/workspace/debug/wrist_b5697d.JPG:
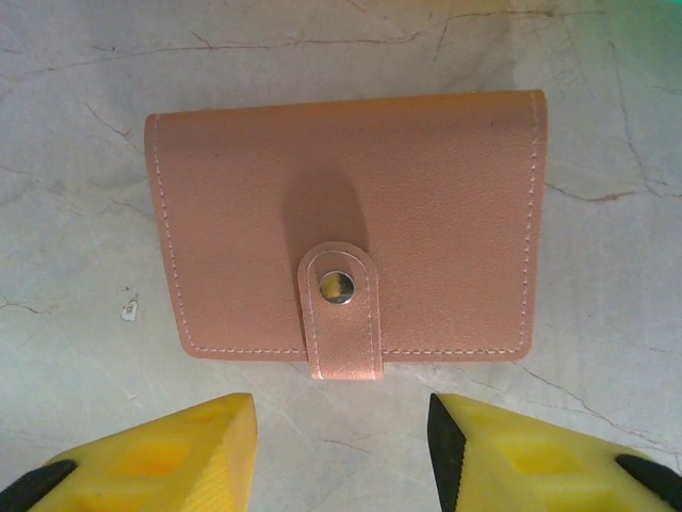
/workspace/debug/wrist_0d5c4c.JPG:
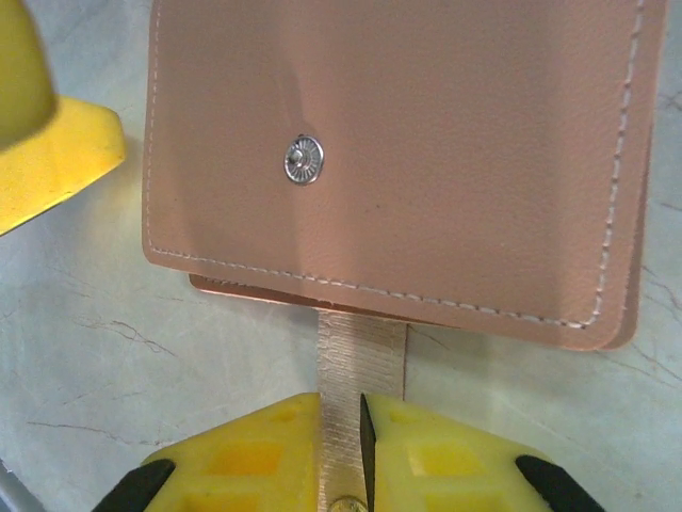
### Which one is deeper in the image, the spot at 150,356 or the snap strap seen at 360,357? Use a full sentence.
Comparing the snap strap seen at 360,357 with the spot at 150,356, the object at greater depth is the spot at 150,356.

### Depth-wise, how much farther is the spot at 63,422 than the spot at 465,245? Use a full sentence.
Along the viewing axis, the spot at 63,422 lies beyond the spot at 465,245 by 9.7 cm.

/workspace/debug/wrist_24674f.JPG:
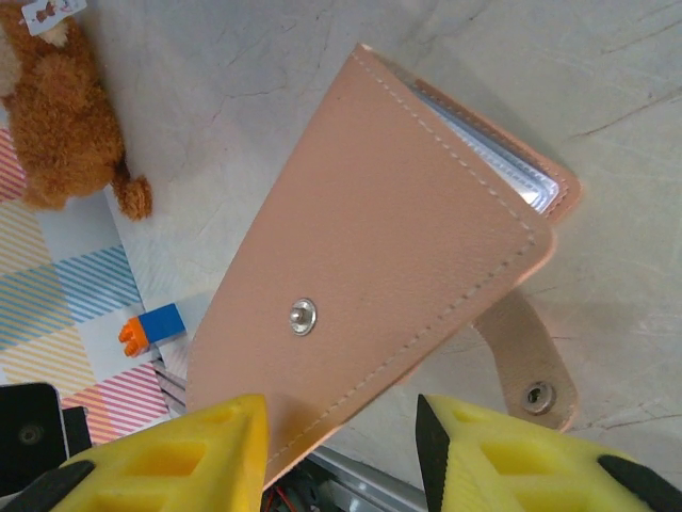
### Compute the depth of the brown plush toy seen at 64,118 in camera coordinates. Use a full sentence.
Looking through the camera, the brown plush toy seen at 64,118 is about 36.8 cm away.

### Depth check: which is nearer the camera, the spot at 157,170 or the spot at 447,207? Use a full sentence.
For the spot at 157,170 versus the spot at 447,207, closer to the camera is the spot at 447,207.

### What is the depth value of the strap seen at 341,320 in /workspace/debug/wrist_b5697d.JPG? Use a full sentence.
Seen from the camera, the strap seen at 341,320 in /workspace/debug/wrist_b5697d.JPG lies at a depth of 11.6 cm.

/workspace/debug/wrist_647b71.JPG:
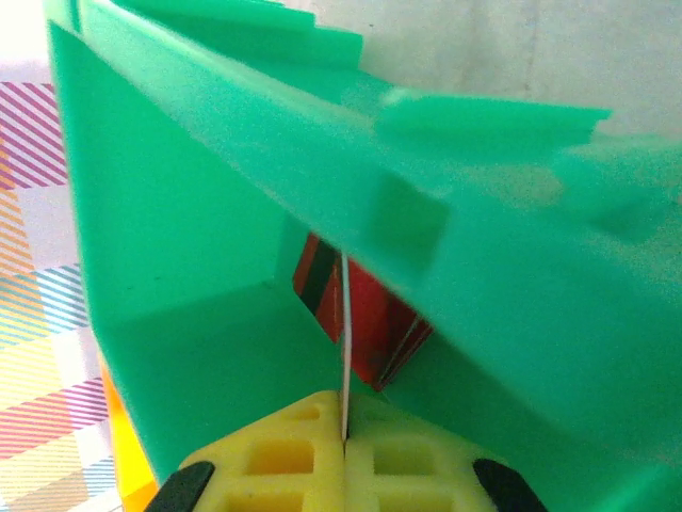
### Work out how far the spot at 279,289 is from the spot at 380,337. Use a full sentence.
The estimated distance from the spot at 380,337 to the spot at 279,289 is 5.8 cm.

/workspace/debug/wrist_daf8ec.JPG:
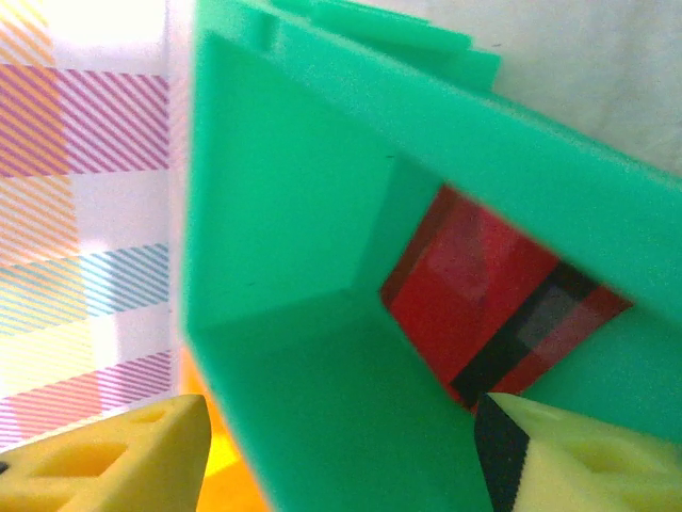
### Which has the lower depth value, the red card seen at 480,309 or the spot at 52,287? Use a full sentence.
When the red card seen at 480,309 and the spot at 52,287 are compared by distance to the camera, the closer is the red card seen at 480,309.

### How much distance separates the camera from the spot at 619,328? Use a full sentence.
The distance between the camera and the spot at 619,328 comes out to 10.9 cm.

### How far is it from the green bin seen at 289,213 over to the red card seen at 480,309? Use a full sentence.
Measured in 3D, the distance from the green bin seen at 289,213 to the red card seen at 480,309 is 6.9 cm.

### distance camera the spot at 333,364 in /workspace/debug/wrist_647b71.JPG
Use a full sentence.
The z-distance from the camera to the spot at 333,364 in /workspace/debug/wrist_647b71.JPG is 15.5 cm.

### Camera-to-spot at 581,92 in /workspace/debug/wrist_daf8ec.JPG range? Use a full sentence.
The distance between the camera and the spot at 581,92 in /workspace/debug/wrist_daf8ec.JPG comes out to 10.8 cm.

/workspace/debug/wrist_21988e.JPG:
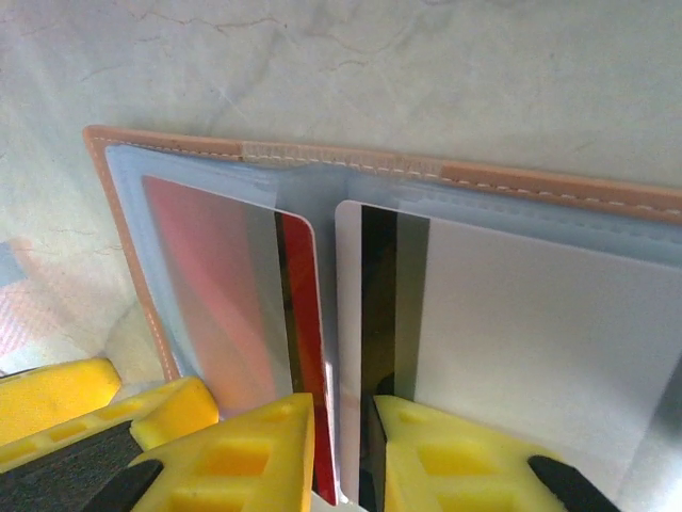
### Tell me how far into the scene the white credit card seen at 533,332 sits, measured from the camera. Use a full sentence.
From the viewpoint of this photo, the white credit card seen at 533,332 is 6.5 cm away.

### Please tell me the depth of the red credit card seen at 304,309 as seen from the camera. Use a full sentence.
The distance from the camera to the red credit card seen at 304,309 is 8.4 cm.

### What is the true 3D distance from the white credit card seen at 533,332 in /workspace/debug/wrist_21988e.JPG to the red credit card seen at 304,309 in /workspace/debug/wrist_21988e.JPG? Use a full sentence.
Between the white credit card seen at 533,332 in /workspace/debug/wrist_21988e.JPG and the red credit card seen at 304,309 in /workspace/debug/wrist_21988e.JPG, the distance is 4.2 cm.

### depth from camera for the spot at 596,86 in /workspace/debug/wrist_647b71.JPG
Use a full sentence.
Looking through the camera, the spot at 596,86 in /workspace/debug/wrist_647b71.JPG is about 8.4 cm away.

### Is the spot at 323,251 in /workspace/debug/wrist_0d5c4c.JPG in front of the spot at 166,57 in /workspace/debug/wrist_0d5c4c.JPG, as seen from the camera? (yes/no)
Yes.

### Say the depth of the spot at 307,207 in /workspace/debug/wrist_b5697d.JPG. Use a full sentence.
Measured from the camera, the spot at 307,207 in /workspace/debug/wrist_b5697d.JPG is 11.1 cm away.

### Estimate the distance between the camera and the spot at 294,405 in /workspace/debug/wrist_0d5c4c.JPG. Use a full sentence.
The z-distance from the camera to the spot at 294,405 in /workspace/debug/wrist_0d5c4c.JPG is 8.2 cm.

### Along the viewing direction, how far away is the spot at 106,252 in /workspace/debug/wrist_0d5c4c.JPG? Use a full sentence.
Measured from the camera, the spot at 106,252 in /workspace/debug/wrist_0d5c4c.JPG is 14.4 cm away.

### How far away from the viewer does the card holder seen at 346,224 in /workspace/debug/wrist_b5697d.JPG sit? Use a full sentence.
From the lens, the card holder seen at 346,224 in /workspace/debug/wrist_b5697d.JPG is about 11.0 cm away.

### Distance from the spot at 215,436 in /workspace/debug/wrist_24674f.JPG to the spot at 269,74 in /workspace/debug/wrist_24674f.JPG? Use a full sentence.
The actual distance between the spot at 269,74 in /workspace/debug/wrist_24674f.JPG and the spot at 215,436 in /workspace/debug/wrist_24674f.JPG is close to 18.7 cm.

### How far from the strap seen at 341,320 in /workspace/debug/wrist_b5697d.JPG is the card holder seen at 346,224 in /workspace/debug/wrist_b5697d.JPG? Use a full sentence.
In the real scene, the card holder seen at 346,224 in /workspace/debug/wrist_b5697d.JPG and the strap seen at 341,320 in /workspace/debug/wrist_b5697d.JPG are separated by 2.7 cm, point to point.

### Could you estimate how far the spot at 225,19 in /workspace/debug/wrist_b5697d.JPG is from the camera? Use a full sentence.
The distance from the camera to the spot at 225,19 in /workspace/debug/wrist_b5697d.JPG is 12.2 cm.

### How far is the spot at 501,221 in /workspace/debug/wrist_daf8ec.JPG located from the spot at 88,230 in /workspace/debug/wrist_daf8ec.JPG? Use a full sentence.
distance from the spot at 501,221 in /workspace/debug/wrist_daf8ec.JPG to the spot at 88,230 in /workspace/debug/wrist_daf8ec.JPG is roughly 39.5 cm

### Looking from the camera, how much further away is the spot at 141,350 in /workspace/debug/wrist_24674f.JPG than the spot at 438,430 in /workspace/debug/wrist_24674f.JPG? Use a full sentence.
The camera's distance to the spot at 141,350 in /workspace/debug/wrist_24674f.JPG is greater than its distance to the spot at 438,430 in /workspace/debug/wrist_24674f.JPG by 35.1 cm.

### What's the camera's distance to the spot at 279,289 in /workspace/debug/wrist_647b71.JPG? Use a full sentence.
Seen from the camera, the spot at 279,289 in /workspace/debug/wrist_647b71.JPG lies at a depth of 17.8 cm.

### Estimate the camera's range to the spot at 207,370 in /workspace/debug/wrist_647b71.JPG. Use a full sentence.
The spot at 207,370 in /workspace/debug/wrist_647b71.JPG appears at a camera distance of 14.5 cm.

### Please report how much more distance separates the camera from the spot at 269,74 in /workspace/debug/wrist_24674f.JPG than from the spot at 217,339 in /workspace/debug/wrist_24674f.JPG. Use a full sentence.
The spot at 269,74 in /workspace/debug/wrist_24674f.JPG is more remote from the camera than the spot at 217,339 in /workspace/debug/wrist_24674f.JPG by 8.6 cm.

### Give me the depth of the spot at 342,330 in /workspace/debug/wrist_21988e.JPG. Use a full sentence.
Looking through the camera, the spot at 342,330 in /workspace/debug/wrist_21988e.JPG is about 8.5 cm away.

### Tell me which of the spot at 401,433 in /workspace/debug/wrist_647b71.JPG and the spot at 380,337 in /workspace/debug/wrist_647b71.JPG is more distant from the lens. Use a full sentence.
In terms of distance to the camera, between the spot at 401,433 in /workspace/debug/wrist_647b71.JPG and the spot at 380,337 in /workspace/debug/wrist_647b71.JPG the larger belongs to the spot at 380,337 in /workspace/debug/wrist_647b71.JPG.

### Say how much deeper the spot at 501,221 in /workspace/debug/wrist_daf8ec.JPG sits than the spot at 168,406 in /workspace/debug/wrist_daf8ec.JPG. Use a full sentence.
With the spot at 168,406 in /workspace/debug/wrist_daf8ec.JPG set to zero depth, the spot at 501,221 in /workspace/debug/wrist_daf8ec.JPG sits at 3.8 cm.

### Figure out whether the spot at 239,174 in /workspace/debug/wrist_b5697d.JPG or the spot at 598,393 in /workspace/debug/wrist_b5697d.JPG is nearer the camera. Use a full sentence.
When the spot at 598,393 in /workspace/debug/wrist_b5697d.JPG and the spot at 239,174 in /workspace/debug/wrist_b5697d.JPG are compared by distance to the camera, the closer is the spot at 239,174 in /workspace/debug/wrist_b5697d.JPG.

